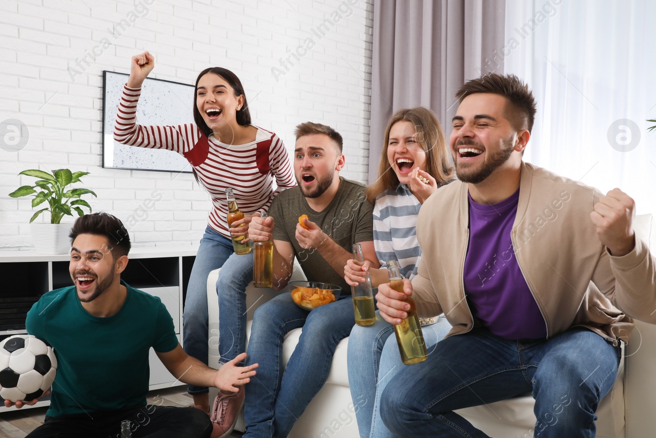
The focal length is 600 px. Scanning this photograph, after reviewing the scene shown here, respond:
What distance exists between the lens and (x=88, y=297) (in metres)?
1.73

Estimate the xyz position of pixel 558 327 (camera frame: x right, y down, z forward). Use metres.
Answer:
(0.58, 0.27, 1.52)

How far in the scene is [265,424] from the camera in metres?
1.84

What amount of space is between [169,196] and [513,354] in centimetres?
243

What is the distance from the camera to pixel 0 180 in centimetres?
282

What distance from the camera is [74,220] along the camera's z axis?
301 centimetres

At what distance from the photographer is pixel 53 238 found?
2.63 m

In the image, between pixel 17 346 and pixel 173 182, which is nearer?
pixel 17 346

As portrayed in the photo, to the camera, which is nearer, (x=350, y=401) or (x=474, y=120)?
(x=474, y=120)

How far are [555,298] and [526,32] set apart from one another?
111 inches

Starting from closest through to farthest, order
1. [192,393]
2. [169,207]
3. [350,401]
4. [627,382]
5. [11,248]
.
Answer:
[627,382]
[350,401]
[192,393]
[11,248]
[169,207]

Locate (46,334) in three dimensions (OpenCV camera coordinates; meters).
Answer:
(-0.83, 0.34, 1.76)

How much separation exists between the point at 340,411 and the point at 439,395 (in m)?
0.59

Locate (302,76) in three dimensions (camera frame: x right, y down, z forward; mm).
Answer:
(-181, -986, 4199)

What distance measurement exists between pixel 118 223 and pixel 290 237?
0.64 m

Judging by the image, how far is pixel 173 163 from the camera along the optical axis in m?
3.48

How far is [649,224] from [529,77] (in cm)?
203

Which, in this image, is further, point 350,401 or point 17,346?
point 350,401

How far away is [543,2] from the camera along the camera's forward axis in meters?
3.77

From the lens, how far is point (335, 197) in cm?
219

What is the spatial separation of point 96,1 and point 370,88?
213 centimetres

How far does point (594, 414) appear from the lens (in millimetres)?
1311

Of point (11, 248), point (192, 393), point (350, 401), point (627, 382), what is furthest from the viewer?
point (11, 248)
